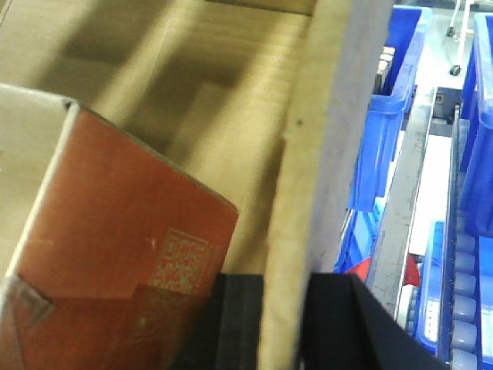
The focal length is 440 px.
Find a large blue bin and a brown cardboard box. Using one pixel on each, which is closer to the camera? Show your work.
Large blue bin: pixel (409, 21), depth ~ 85.2 cm
Brown cardboard box: pixel (116, 240), depth ~ 13.1 cm
Comparison: 13.1 < 85.2
Answer: brown cardboard box
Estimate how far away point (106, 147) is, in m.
0.119
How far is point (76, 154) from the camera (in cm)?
11.2
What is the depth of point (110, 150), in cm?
12.1
